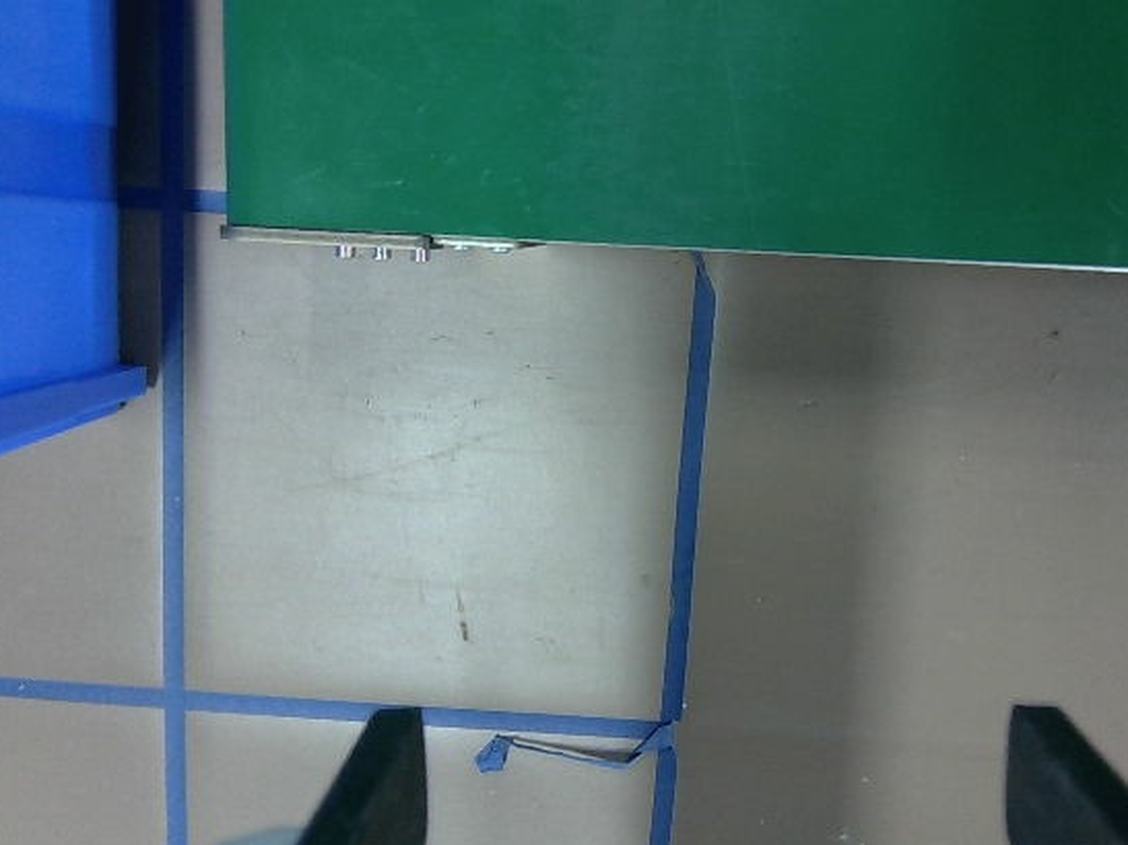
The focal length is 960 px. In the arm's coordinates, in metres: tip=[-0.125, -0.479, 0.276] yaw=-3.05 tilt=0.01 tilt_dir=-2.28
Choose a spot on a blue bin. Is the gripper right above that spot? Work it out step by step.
Blue bin: at (56, 378)
Spot straight below the gripper: (677, 442)
Offset right in the image ≈ -0.250 m
Offset up in the image ≈ 0.041 m
Image right, in the arm's axes = (cos(yaw), sin(yaw)) = (cos(-3.05), sin(-3.05)) = (-0.996, -0.091)
Image up, in the arm's axes = (-sin(yaw), cos(yaw)) = (0.091, -0.996)
Move = offset right * image right + offset up * image up = -0.250 * (-0.996, -0.091) + 0.041 * (0.091, -0.996) = (0.253, -0.018) m
Goal = tip + move = (-0.125, -0.479) + (0.253, -0.018) = (0.128, -0.497) m
Length of the move = sqrt(0.253^2 + (-0.018)^2) = 0.254 m
Lined up (within 0.02 m)? 0.254 >= 0.02, so no
